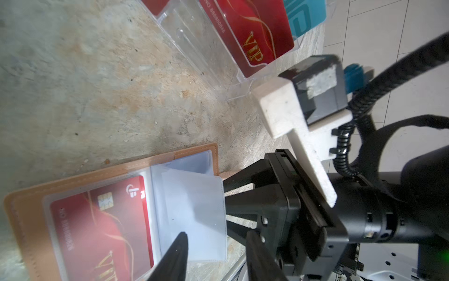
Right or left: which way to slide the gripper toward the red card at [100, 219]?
I'm going with left.

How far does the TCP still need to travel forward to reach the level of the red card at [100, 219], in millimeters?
19 mm from the fingertips.

